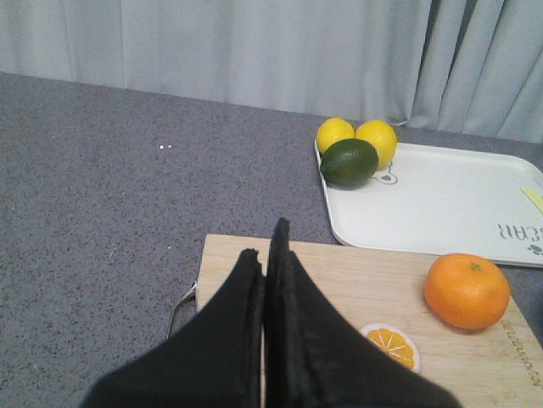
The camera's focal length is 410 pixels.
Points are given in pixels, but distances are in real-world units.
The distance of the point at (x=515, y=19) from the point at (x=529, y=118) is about 19.7 centimeters.
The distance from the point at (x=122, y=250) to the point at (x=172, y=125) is 27.7 centimeters.
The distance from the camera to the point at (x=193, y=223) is 48.2 centimeters.
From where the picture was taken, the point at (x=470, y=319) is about 37.3 centimeters away.
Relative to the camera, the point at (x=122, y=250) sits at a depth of 43.4 centimeters.
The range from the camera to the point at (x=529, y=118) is 78.4 centimeters.
